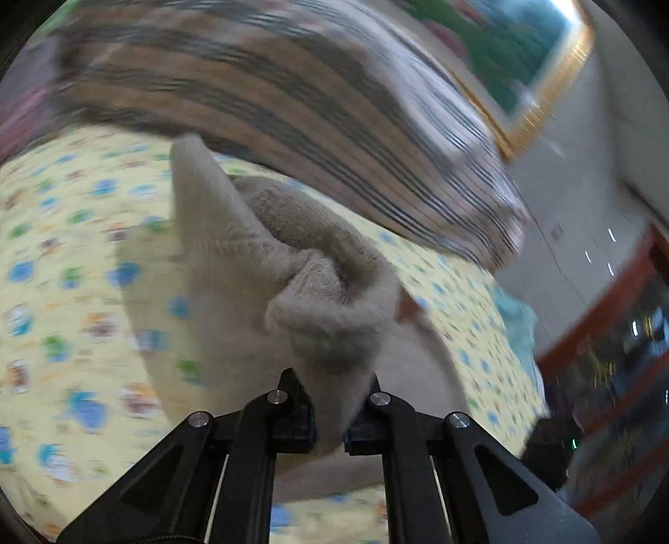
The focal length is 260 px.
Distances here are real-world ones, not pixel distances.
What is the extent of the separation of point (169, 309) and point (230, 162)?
277 mm

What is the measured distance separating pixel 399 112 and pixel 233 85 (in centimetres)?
29.3

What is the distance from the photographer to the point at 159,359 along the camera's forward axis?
0.540ft

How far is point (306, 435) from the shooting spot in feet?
0.216

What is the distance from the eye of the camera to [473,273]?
2.297 ft

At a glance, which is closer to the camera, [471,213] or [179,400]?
[179,400]

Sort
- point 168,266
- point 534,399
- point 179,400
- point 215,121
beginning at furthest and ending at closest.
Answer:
1. point 534,399
2. point 215,121
3. point 168,266
4. point 179,400

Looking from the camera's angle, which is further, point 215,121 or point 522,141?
point 522,141

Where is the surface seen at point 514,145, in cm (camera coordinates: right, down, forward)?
(67.6, -49.5, 66.1)

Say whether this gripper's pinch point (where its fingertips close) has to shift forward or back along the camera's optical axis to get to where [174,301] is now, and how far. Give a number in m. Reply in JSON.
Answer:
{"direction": "forward", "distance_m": 0.069}

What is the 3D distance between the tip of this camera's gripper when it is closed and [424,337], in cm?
27.7

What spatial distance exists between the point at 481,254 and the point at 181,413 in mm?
841

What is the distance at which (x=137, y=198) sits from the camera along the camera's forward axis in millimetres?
233

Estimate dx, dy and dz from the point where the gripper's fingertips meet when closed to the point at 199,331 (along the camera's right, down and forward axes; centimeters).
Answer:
(-10.3, 0.5, 5.4)

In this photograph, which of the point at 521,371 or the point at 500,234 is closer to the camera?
the point at 521,371

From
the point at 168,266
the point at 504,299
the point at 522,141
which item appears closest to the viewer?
the point at 168,266

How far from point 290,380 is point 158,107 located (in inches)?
18.51

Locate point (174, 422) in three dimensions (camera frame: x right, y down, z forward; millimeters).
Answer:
(-111, 101, 141)

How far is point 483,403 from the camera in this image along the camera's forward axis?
357mm

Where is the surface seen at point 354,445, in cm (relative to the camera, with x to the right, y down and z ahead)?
(0.8, 4.9, 6.6)

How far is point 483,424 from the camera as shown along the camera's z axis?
1.040 feet

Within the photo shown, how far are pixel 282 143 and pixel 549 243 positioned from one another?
5.177 feet

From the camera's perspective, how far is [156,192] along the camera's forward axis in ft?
0.835

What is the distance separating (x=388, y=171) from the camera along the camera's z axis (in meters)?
0.480

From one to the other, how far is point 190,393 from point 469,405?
38.7 cm

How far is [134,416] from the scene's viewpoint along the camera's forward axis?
0.124 metres

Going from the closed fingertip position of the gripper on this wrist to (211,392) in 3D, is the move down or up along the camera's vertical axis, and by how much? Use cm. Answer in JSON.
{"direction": "down", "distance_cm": 4.7}
